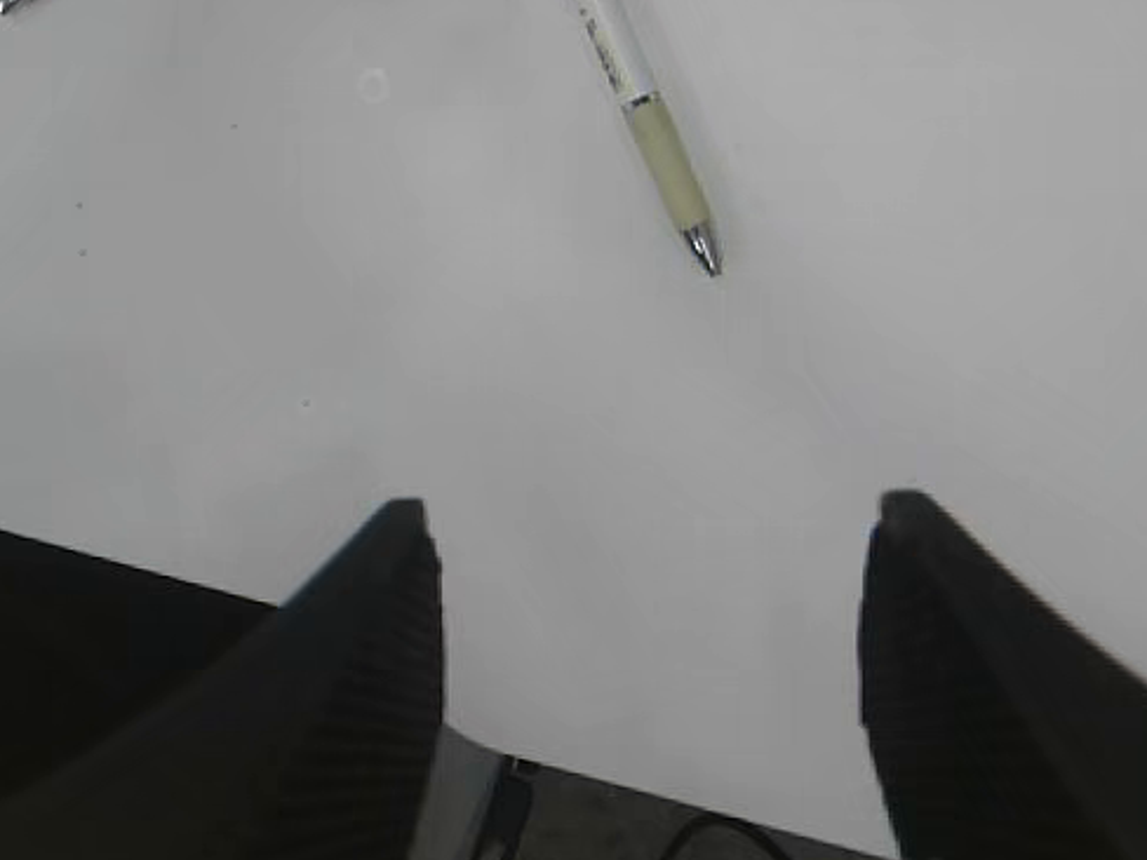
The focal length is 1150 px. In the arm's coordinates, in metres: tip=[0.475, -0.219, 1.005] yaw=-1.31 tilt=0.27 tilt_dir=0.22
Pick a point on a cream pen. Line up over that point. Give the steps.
Cream pen: at (609, 36)
Spot straight below the gripper: (623, 256)
Error right in the picture ≈ -0.004 m
Error up in the picture ≈ 0.063 m
Picture right, in the arm's axes = (cos(yaw), sin(yaw)) = (cos(-1.31), sin(-1.31)) = (0.258, -0.966)
Picture up, in the arm's axes = (-sin(yaw), cos(yaw)) = (0.966, 0.258)
Move = error right × picture right + error up × picture up = -0.004 × (0.258, -0.966) + 0.063 × (0.966, 0.258) = (0.060, 0.020) m
New position = tip + move = (0.475, -0.219) + (0.060, 0.020) = (0.535, -0.199) m
Length of the move = √(0.060² + 0.020²) = 0.063 m
Already lined up (within 0.02 m)? 0.063 ≥ 0.02, so no
